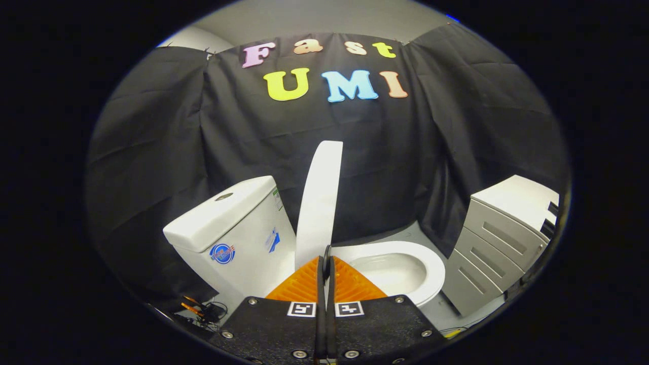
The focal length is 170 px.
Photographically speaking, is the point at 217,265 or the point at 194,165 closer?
the point at 217,265

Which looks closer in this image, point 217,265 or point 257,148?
point 217,265

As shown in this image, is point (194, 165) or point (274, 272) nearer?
point (274, 272)

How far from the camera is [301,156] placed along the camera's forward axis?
0.992m

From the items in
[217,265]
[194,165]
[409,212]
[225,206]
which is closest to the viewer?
[217,265]

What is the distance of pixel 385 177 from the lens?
112.4 centimetres

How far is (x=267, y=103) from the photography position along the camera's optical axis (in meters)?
0.863

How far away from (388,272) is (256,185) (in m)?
0.518

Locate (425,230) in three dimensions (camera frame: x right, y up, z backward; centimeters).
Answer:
(81.0, -40.7, -121.0)

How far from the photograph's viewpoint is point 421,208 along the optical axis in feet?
4.147

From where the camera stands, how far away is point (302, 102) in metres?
0.903

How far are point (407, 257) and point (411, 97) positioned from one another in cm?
125.3

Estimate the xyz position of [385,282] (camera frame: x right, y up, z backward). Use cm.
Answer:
(17.8, -34.5, -43.7)

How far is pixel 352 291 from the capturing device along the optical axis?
86 millimetres

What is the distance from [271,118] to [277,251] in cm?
87.5

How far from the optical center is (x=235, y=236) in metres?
0.269

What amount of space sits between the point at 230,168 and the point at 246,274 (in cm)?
86.7

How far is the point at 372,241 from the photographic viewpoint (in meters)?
1.224

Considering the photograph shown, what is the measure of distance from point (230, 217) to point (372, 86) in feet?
3.982

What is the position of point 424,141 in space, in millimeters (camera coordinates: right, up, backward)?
(725, 422, -1093)

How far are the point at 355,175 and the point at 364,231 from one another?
0.510 m

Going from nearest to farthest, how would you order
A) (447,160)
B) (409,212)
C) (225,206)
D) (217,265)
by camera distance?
(217,265) → (225,206) → (447,160) → (409,212)

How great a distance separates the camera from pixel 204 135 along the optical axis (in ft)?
2.603
